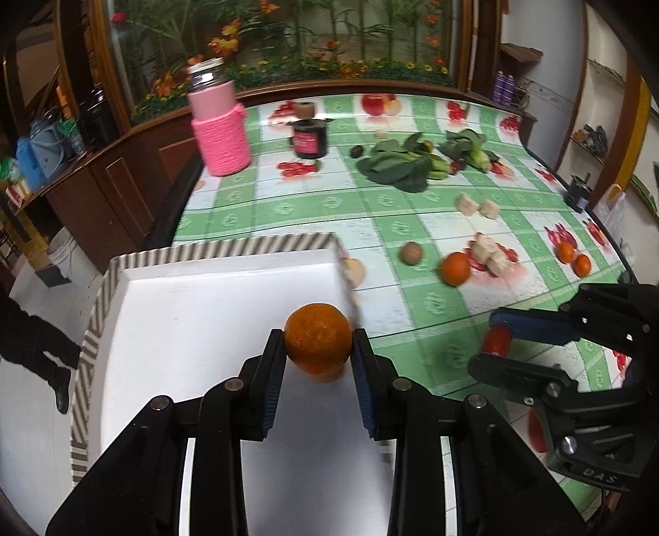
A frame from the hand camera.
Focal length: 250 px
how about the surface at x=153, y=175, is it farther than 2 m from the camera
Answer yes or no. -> no
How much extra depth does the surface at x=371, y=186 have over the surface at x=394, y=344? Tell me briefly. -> My estimate is 0.135 m.
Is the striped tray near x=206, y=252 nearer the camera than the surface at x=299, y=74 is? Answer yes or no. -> yes
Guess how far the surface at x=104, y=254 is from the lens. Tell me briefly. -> Roughly 1.127 m from the viewpoint.
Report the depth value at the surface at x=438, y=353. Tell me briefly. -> Estimated at 0.180 m.
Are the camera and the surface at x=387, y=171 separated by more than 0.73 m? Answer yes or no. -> no
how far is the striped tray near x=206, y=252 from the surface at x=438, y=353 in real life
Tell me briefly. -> Around 0.216 m.
